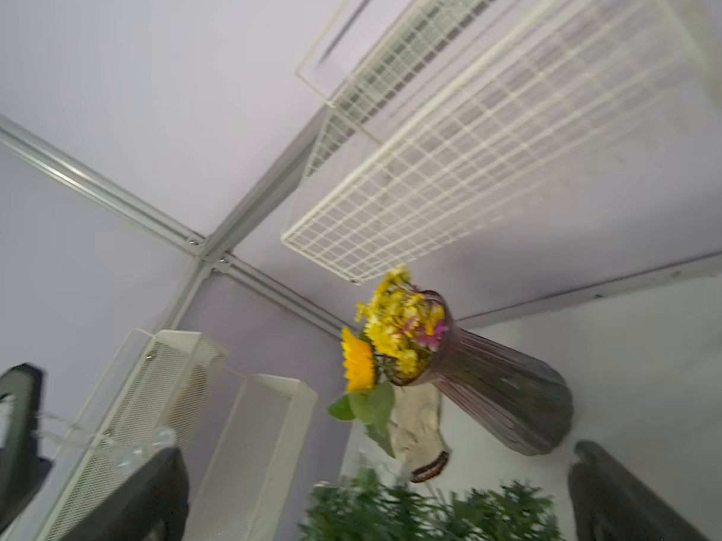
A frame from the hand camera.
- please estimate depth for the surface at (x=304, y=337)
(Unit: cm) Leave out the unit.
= 85.7
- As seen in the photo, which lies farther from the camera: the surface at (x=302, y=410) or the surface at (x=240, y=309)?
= surface at (x=240, y=309)
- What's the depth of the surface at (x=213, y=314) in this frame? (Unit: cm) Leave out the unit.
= 76.2
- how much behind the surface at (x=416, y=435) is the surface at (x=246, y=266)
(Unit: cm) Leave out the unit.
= 15.2
